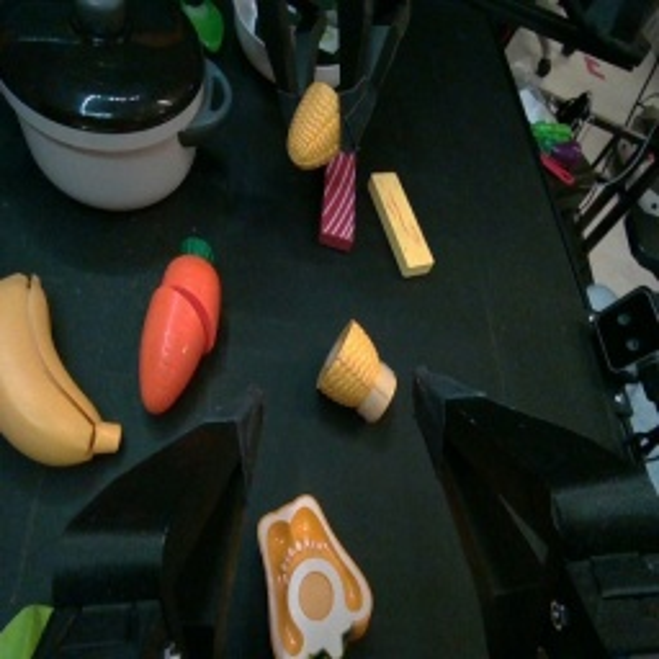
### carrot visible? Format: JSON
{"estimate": true}

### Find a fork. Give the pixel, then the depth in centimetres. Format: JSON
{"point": null, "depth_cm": null}

